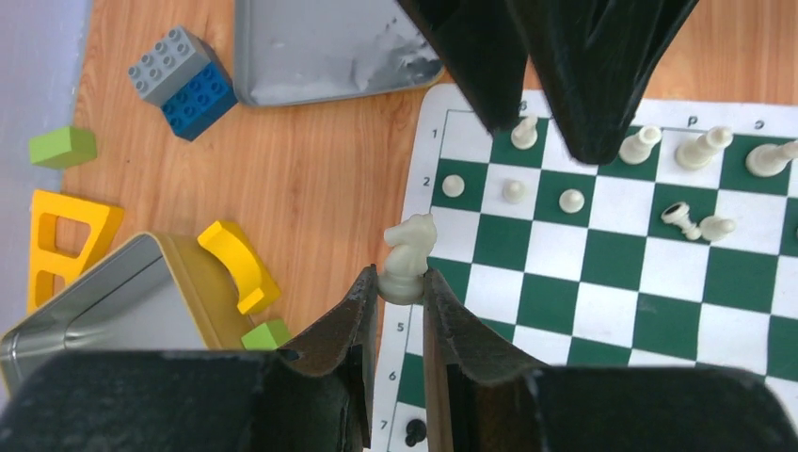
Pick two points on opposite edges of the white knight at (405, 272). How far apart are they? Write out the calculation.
Actual size ≈ 3.0 cm
Endpoints: (401, 304), (413, 215)
Size in the image = √((413 - 401)² + (304 - 215)²) = 90 px
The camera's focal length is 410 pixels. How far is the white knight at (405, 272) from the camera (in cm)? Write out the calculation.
Distance from the camera = focal length × actual size / size in the image = 410 × 3.0 / 90 = 13.7 cm
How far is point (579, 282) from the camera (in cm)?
27.6
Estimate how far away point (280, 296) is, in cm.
33.1
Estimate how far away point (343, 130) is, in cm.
33.1
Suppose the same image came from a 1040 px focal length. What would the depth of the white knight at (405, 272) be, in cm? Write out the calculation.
Distance from the camera = focal length × actual size / size in the image = 1040 × 3.0 / 90 = 34.7 cm
